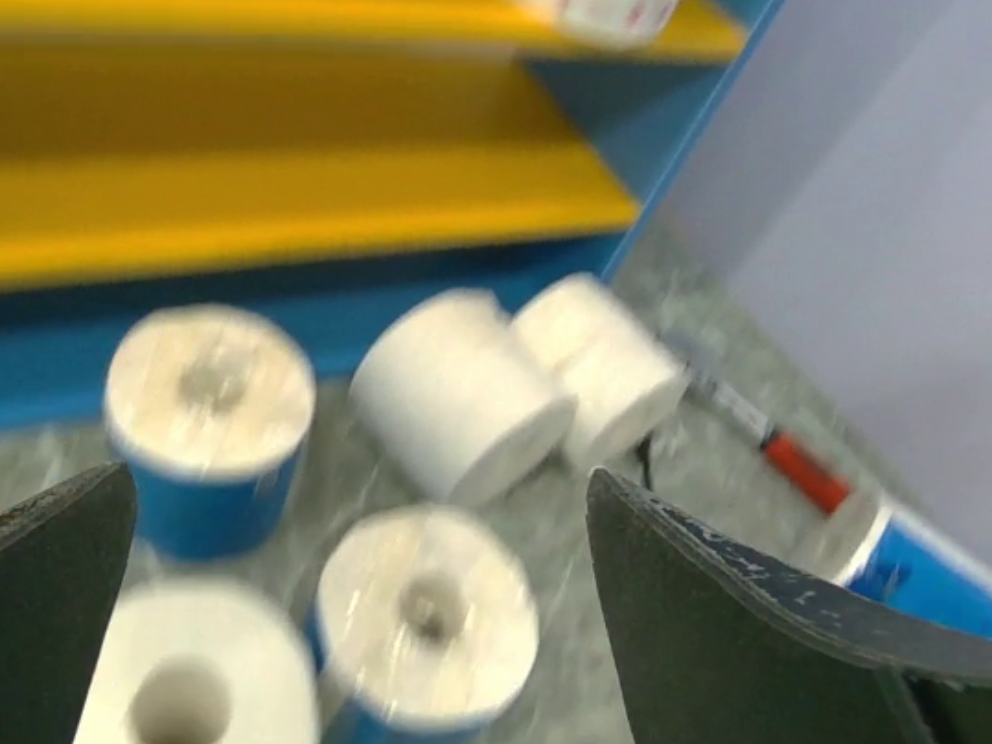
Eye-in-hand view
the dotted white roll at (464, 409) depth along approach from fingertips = 0.209 m
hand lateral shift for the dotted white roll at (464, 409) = Right: 0.048 m
